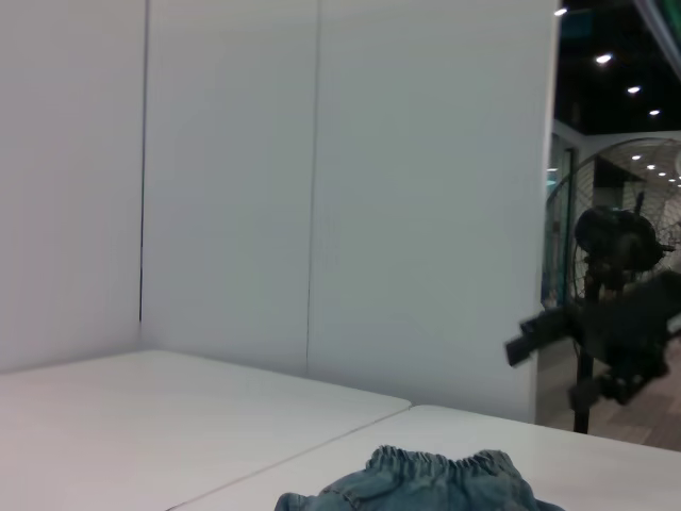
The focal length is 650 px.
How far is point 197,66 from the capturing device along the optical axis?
123.4 cm

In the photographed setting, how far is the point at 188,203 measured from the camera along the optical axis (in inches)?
49.36

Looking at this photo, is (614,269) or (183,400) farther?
(614,269)

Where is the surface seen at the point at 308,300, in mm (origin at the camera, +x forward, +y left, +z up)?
(1121, 43, -72)

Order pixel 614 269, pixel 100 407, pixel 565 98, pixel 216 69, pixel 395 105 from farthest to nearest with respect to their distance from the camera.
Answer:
pixel 565 98, pixel 614 269, pixel 216 69, pixel 395 105, pixel 100 407

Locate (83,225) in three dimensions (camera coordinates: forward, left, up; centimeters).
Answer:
(119.0, 45.4, 6.2)

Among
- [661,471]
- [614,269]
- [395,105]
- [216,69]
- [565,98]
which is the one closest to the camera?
[661,471]

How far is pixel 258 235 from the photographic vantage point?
1.173m

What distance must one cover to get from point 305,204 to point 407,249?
0.674ft

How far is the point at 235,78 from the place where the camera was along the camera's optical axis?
1189mm

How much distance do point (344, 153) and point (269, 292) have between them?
11.12 inches

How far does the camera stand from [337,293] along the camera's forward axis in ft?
3.580

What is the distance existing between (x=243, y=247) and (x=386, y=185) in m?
0.309

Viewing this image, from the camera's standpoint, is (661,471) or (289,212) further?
(289,212)

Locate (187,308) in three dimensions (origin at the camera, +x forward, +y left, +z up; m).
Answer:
(1.261, 0.282, -0.095)

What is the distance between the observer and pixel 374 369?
41.70 inches

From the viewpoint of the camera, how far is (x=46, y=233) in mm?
1124

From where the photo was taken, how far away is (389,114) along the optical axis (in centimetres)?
103.4

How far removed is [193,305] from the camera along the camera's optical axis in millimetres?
1253

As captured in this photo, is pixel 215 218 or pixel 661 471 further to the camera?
pixel 215 218

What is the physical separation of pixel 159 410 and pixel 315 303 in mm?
334

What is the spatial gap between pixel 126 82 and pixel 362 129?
50.7 cm

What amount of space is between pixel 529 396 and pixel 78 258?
2.644 ft
